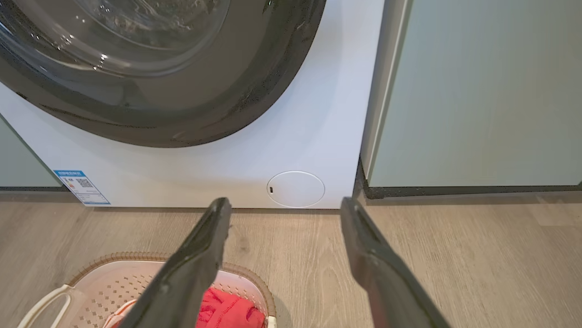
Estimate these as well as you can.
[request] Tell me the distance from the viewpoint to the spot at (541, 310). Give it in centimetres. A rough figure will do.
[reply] 45
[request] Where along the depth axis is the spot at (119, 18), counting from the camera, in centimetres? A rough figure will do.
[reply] 34
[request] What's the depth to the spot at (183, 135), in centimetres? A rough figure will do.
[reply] 39
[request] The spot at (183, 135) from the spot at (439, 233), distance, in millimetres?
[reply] 519
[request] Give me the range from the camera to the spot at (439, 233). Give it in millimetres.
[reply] 562
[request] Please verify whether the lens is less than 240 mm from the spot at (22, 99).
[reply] nope
